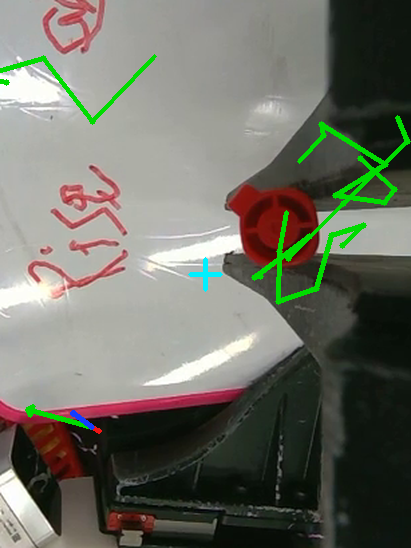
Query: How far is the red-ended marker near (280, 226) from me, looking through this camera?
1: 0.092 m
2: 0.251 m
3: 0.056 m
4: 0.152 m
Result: 1: 0.092 m
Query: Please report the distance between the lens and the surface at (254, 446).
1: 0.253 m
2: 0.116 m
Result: 1: 0.253 m
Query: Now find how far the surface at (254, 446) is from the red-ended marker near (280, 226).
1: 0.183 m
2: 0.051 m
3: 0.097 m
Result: 1: 0.183 m
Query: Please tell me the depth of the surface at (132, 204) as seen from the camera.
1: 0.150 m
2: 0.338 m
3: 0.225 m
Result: 3: 0.225 m
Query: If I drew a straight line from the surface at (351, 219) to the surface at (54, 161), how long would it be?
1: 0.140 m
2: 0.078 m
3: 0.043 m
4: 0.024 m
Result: 1: 0.140 m
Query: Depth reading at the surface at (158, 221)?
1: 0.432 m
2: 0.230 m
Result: 2: 0.230 m
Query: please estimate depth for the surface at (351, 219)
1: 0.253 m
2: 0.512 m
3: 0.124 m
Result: 1: 0.253 m
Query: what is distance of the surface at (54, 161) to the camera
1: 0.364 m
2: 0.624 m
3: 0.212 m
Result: 3: 0.212 m
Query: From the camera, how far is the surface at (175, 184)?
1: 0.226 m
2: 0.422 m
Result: 1: 0.226 m
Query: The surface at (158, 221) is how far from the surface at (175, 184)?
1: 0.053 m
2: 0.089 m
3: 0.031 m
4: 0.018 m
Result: 4: 0.018 m
